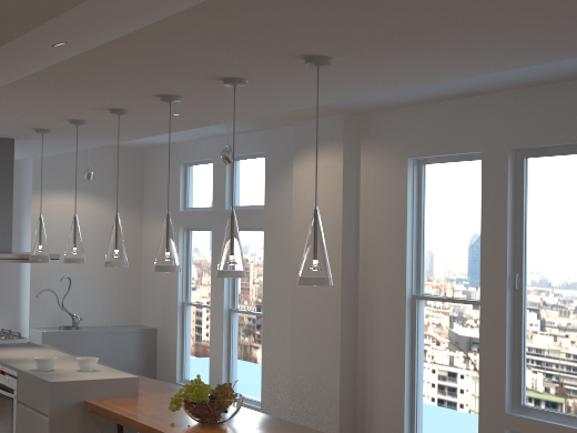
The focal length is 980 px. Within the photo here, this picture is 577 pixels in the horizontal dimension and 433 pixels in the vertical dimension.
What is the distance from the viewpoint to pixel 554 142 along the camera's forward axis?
611 centimetres

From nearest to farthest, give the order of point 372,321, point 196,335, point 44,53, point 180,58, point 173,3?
point 173,3, point 44,53, point 180,58, point 372,321, point 196,335

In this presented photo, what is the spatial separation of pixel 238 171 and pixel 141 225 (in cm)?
202

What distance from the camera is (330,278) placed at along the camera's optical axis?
14.0ft

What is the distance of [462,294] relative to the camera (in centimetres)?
690

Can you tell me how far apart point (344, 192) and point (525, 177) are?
5.51 ft

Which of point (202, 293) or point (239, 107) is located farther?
point (202, 293)

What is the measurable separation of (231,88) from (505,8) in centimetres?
210

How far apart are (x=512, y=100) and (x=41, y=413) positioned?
358 cm

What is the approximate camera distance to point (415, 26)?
3665 mm

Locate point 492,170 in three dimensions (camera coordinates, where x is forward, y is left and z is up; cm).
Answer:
(653, -132, 30)

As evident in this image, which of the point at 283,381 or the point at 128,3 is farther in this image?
the point at 283,381

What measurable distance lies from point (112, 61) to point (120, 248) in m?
1.89

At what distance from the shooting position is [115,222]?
20.0ft

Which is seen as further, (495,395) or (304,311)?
(304,311)

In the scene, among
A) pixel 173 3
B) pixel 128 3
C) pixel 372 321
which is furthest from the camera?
pixel 372 321

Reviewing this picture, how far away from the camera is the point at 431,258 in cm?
717

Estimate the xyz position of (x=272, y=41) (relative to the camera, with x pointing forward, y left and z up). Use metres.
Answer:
(3.96, 0.07, 0.70)

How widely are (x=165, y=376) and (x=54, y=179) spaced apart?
2.43 metres

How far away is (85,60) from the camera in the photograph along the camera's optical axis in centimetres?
441

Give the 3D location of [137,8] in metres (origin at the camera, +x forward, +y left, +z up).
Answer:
(2.79, 0.43, 0.60)

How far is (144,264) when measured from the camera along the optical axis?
10.9 m

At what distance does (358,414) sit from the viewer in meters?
7.63
